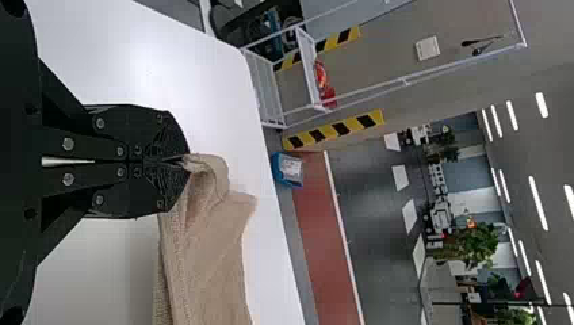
How far do you reckon the surface at [291, 19] is from the surface at [425, 305]?
(1) 35 ft
(2) 19 ft
-> (2)
How far is the surface at [418, 172] from where the picture was taken?
(1) 19 ft
(2) 58 ft
(3) 102 ft
(4) 33 ft
-> (4)
How far is the surface at [454, 234] located from the surface at [199, 123]?
(1) 11 ft
(2) 49 ft
(3) 30 ft
(4) 19 ft
-> (3)
Estimate how far from the lens the surface at [61, 23] is. In feet, please. A rough figure will do.
-> 1 ft.
Farther one, the surface at [252, 276] or the surface at [425, 305]?
(1) the surface at [425, 305]
(2) the surface at [252, 276]
-> (1)
the camera and the surface at [291, 19] more than 4 ft apart?
(1) No
(2) Yes
-> (2)
I'd like the distance from the camera to the surface at [454, 234].
(1) 3 ft
(2) 6 ft
(3) 13 ft
(4) 26 ft
-> (4)
